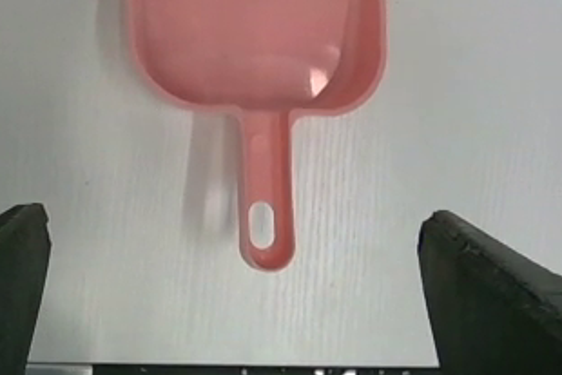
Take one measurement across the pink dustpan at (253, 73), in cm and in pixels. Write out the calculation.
Actual size ≈ 12.8 cm
Endpoints: (140, 73), (381, 73)
Apparent size = 381 - 140 = 241 px
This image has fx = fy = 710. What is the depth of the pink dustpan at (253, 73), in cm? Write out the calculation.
Distance = focal length × actual size / apparent size = 710 × 12.8 / 241 = 37.7 cm
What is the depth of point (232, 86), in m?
0.387
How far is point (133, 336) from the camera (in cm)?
37.7
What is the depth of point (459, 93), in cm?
42.3
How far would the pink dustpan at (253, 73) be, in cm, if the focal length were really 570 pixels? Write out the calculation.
Distance = focal length × actual size / apparent size = 570 × 12.8 / 241 = 30.3 cm
